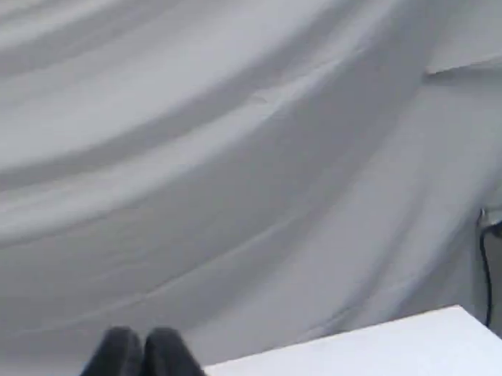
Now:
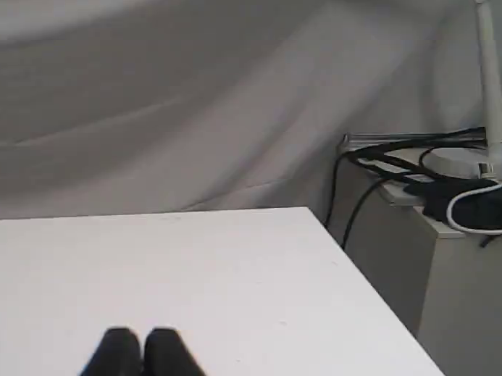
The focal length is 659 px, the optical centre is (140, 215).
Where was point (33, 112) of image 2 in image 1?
[157, 262]
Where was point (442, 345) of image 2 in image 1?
out of view
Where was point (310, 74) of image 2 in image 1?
[424, 161]
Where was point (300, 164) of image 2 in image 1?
[441, 251]
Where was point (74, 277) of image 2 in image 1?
out of view
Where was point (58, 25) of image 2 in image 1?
[163, 179]
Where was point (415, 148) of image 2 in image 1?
out of view
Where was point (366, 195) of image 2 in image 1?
out of view
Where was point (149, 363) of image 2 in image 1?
on the gripper
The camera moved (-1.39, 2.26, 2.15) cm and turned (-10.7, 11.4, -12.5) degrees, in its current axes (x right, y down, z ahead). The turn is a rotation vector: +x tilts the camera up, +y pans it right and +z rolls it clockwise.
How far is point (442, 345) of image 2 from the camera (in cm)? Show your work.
Same point in image 1: out of view, so can't triangulate
Depth: about 113.9 cm
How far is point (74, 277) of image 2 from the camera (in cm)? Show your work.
Same point in image 1: out of view, so can't triangulate
Depth: about 60.2 cm
